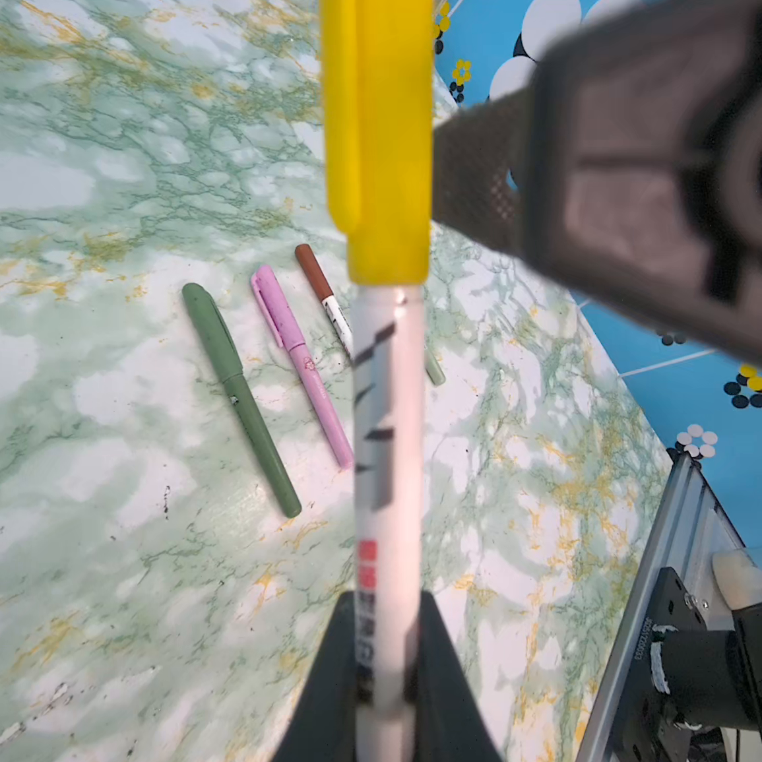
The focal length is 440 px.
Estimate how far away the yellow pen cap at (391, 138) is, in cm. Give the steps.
Actual size ≈ 1.2 cm
Edge pixels: (326, 138), (431, 138)
Apparent size = 431 - 326 = 105 px
Distance from the camera = focal length · actual size / apparent size = 440 · 1.2 / 105 = 5.0 cm
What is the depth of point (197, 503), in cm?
22.3
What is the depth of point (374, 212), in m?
0.053
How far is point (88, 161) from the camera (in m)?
0.261
